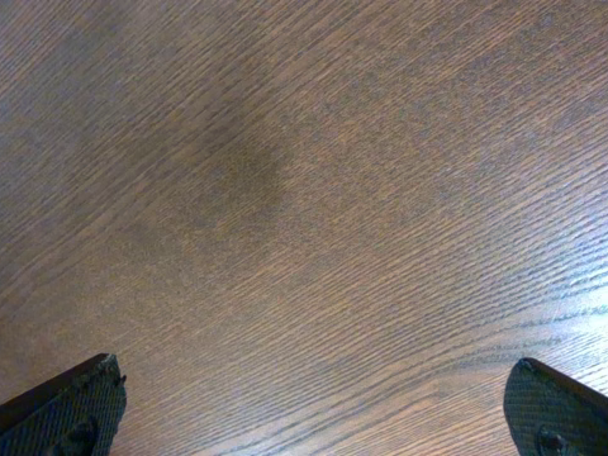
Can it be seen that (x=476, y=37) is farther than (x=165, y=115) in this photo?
No

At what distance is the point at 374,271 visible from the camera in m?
0.209

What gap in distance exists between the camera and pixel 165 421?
0.829 ft

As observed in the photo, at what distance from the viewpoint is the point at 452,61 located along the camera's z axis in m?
0.186

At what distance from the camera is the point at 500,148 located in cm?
18.6

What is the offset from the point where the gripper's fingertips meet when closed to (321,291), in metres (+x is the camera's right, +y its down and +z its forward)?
(0.007, -0.001, 0.122)

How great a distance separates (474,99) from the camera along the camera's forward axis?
18.6 cm

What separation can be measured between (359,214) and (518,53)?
0.102 metres

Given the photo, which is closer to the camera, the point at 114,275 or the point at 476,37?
the point at 476,37

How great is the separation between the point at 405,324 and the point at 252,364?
0.089 m

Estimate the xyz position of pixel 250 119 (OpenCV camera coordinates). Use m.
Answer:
(-0.028, -0.056, 0.212)

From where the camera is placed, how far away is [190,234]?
0.755 ft

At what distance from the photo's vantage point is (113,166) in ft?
0.773

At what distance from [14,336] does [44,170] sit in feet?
0.372

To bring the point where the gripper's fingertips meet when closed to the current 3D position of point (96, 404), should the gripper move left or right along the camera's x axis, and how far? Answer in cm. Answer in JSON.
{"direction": "left", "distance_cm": 4.5}

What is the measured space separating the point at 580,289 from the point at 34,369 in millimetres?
323

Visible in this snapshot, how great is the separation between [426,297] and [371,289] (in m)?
0.027

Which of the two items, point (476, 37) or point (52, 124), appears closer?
point (476, 37)

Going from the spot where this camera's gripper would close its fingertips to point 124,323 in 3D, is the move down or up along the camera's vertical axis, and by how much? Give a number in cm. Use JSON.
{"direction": "down", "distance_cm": 2.3}

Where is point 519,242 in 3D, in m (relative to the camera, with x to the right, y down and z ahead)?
(0.102, 0.007, 0.190)

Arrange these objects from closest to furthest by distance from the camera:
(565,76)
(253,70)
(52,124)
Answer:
(565,76), (253,70), (52,124)

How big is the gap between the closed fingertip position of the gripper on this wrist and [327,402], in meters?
0.144

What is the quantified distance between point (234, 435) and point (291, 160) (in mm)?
163

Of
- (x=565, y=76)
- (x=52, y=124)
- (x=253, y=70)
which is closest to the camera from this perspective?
(x=565, y=76)

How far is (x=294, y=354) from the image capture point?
226 mm

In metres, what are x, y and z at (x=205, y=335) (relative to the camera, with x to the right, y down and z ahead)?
(-0.056, 0.061, 0.237)

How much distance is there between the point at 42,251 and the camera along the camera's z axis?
25.6 cm
